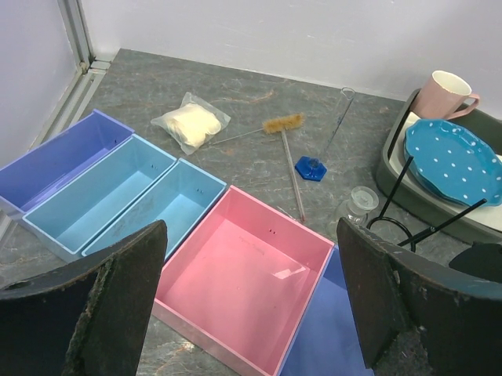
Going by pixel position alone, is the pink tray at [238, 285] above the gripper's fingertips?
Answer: no
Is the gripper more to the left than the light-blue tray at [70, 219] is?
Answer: no
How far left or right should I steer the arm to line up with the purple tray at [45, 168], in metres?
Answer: left 0.280 metres
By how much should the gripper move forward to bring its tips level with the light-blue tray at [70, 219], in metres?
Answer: 0.139 metres
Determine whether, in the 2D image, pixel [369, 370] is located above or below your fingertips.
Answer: below
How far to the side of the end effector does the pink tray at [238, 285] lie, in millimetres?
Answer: left 20 millimetres
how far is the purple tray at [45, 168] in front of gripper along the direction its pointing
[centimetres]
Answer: 20.2 centimetres
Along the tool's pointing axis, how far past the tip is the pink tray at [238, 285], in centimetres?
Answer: 7.6 centimetres
